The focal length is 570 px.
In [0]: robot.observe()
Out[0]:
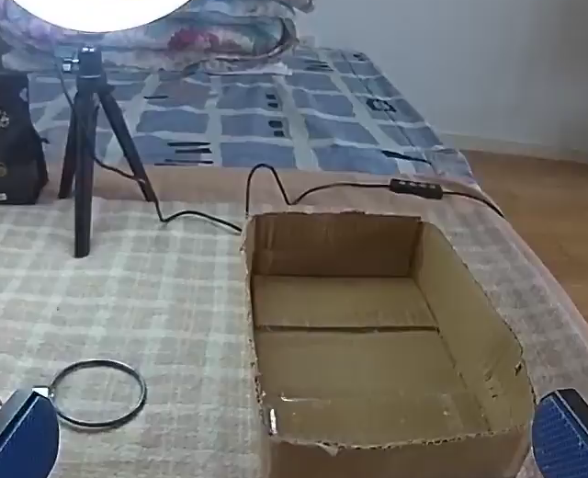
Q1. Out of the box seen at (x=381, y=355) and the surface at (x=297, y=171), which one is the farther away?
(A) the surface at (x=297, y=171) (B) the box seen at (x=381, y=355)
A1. A

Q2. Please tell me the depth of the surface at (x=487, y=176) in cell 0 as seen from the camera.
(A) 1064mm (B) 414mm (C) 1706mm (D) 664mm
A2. C

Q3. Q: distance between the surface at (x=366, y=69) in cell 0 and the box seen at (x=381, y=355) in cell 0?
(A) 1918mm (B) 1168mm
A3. B

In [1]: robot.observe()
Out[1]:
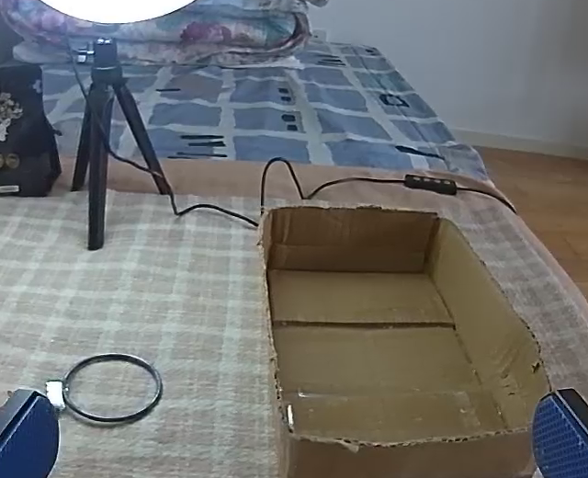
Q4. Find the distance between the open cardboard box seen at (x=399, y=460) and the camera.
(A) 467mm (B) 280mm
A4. B

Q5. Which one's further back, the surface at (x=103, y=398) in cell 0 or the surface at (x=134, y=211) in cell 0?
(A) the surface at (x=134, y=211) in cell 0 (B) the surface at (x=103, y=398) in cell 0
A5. A

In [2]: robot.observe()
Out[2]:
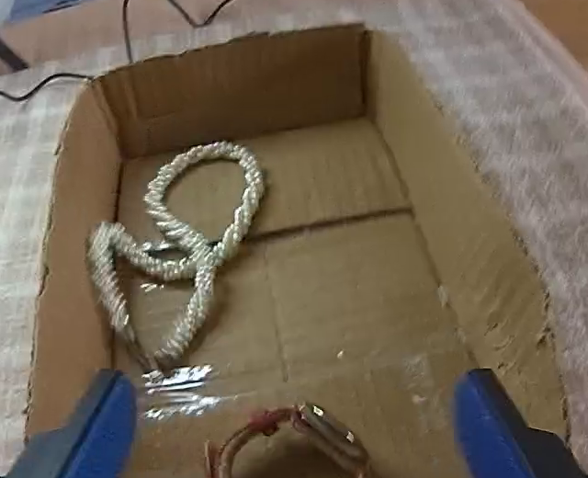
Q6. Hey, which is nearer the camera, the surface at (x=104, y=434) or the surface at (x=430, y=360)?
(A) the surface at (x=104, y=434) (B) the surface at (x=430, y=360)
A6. A

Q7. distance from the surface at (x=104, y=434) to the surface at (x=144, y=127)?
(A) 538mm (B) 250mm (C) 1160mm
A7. B

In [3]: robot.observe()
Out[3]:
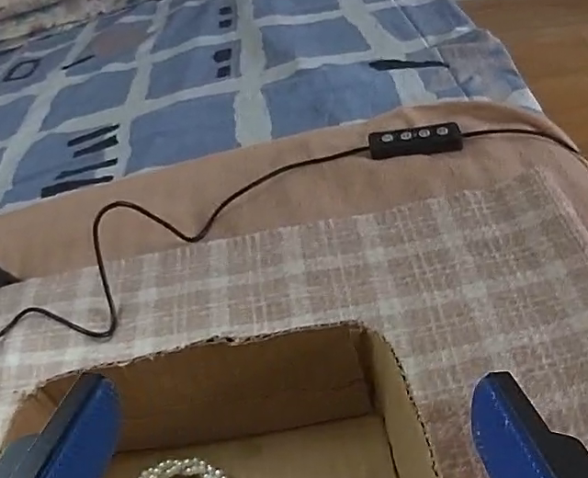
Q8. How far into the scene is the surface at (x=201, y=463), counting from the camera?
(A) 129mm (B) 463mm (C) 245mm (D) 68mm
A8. C

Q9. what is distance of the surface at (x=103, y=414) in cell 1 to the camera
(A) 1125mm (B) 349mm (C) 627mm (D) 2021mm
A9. B

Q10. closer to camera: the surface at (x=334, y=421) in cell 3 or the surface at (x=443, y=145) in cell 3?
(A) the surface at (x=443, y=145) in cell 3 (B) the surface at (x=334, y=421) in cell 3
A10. B

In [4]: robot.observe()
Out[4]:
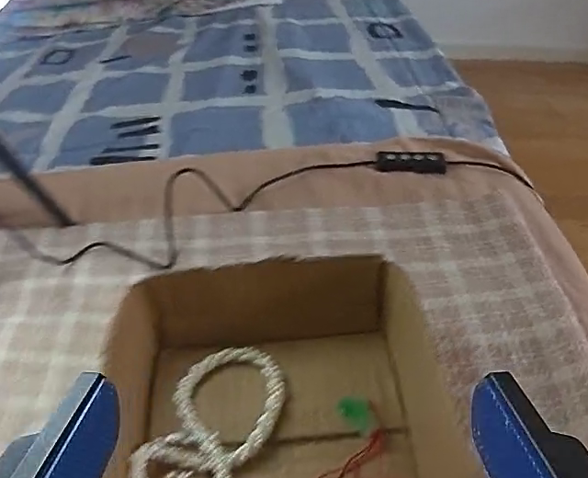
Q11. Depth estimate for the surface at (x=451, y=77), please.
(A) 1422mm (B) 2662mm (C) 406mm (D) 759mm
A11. D

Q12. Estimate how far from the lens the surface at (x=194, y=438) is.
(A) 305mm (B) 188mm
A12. A

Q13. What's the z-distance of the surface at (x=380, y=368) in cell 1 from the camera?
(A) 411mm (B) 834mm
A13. A

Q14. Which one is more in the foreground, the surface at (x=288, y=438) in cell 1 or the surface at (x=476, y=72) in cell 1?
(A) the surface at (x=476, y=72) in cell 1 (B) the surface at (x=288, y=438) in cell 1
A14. B

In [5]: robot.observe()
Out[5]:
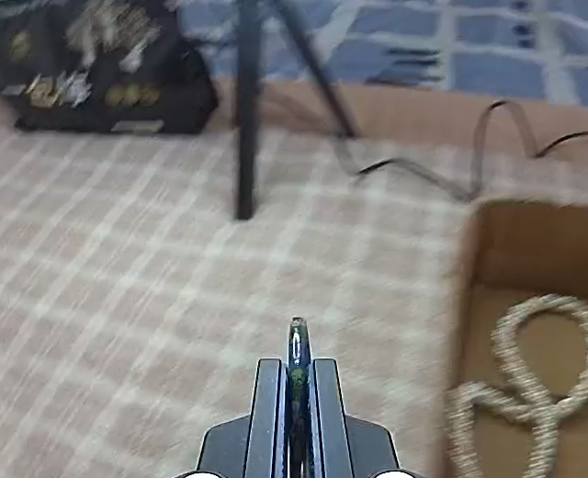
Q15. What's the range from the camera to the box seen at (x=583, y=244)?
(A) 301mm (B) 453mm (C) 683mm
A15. A

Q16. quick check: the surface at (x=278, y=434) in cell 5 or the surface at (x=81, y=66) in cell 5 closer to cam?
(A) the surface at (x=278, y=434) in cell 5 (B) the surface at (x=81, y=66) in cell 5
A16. A

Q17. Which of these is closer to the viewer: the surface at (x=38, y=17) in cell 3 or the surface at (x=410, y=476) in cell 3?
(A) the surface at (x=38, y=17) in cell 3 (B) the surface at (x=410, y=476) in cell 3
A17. B

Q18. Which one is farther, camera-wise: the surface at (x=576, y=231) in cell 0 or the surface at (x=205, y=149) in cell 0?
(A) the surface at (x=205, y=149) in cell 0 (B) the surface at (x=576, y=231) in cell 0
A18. B

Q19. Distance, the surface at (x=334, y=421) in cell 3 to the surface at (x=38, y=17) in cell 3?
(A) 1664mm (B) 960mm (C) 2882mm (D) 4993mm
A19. B

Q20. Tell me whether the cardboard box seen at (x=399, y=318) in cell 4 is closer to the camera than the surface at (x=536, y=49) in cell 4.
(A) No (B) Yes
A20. B

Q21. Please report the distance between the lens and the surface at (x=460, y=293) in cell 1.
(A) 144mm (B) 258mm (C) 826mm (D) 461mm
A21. D

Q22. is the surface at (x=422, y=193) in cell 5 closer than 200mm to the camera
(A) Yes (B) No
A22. B

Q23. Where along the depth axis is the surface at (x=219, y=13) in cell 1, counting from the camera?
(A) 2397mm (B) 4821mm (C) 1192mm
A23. C

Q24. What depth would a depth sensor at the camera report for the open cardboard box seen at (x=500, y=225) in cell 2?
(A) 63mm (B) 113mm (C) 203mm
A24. C

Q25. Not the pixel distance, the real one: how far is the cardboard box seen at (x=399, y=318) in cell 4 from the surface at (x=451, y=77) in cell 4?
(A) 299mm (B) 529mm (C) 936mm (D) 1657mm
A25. B

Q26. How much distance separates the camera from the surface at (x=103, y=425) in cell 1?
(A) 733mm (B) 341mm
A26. B

